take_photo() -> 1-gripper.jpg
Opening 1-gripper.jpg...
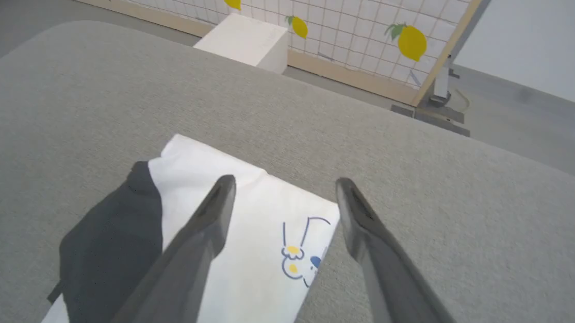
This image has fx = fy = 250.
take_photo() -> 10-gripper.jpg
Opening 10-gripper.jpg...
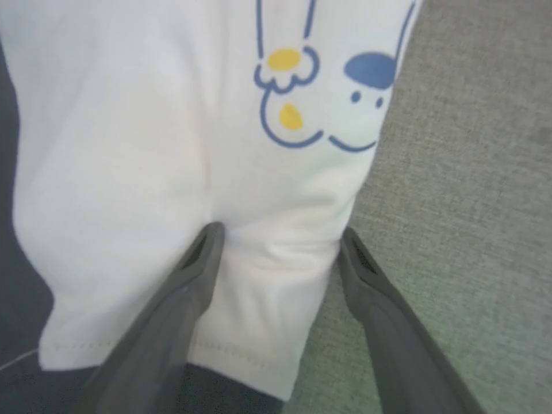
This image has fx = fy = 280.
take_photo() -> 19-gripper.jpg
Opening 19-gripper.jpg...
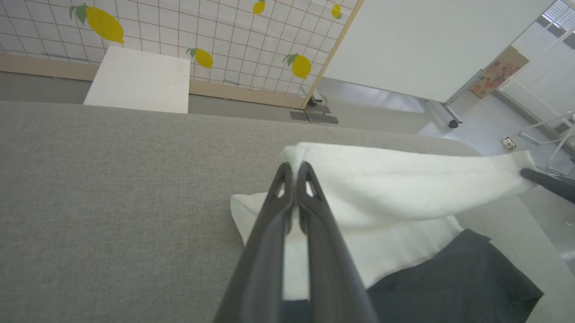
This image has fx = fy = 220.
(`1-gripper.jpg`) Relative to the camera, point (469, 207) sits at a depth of 0.268 metres.
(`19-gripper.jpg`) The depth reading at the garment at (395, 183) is 0.179 metres.
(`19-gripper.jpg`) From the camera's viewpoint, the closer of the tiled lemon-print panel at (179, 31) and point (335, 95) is the tiled lemon-print panel at (179, 31).
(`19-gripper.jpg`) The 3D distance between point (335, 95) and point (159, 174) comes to 1.126 metres.
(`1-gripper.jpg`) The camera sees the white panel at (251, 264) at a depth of 0.218 metres.
